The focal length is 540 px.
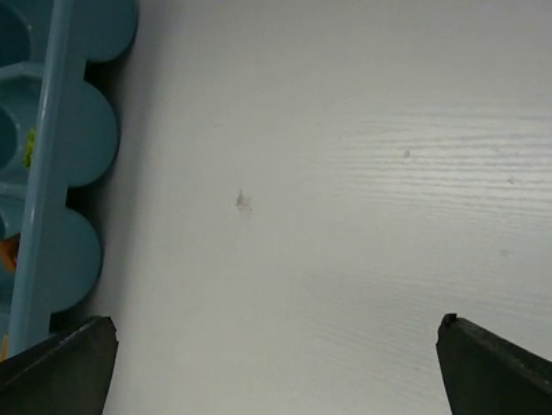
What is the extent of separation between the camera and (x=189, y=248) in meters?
0.453

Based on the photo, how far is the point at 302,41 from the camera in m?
0.402

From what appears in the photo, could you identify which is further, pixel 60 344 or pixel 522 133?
pixel 522 133

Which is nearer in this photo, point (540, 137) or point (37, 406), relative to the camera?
point (37, 406)

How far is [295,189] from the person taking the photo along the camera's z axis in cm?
38.5

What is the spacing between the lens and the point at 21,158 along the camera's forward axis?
27.18 inches

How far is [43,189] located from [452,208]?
33.7cm

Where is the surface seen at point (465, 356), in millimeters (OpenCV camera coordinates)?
(45, 35, 124)

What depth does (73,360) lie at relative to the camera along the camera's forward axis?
0.392ft

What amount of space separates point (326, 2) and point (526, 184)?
7.72 inches

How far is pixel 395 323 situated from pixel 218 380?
0.160 metres

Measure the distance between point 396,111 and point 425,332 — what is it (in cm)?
13.5

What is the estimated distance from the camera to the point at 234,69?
0.447 meters

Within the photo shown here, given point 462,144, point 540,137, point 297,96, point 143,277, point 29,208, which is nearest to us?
point 540,137

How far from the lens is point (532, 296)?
0.269 metres

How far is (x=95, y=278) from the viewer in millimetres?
532

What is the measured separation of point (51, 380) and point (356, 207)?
0.262 metres

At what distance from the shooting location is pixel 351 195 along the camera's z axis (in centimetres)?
35.2

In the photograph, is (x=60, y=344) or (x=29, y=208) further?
(x=29, y=208)

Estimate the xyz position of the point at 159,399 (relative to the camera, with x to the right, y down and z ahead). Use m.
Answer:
(-0.100, 0.165, 0.453)

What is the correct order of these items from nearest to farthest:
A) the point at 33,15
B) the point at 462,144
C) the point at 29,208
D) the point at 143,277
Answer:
the point at 462,144 → the point at 29,208 → the point at 143,277 → the point at 33,15

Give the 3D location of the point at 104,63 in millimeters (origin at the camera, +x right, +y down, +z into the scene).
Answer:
(-183, -153, 588)

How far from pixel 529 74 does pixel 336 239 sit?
14.6 cm
